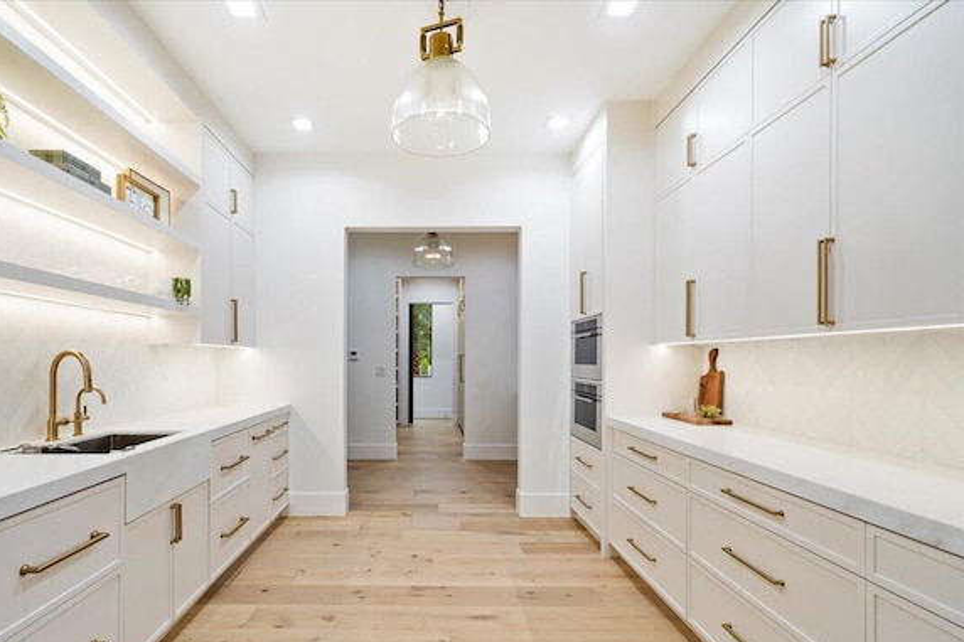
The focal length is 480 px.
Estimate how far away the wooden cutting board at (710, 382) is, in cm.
280.5
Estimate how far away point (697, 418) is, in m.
2.65
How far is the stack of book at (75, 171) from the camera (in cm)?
191.1
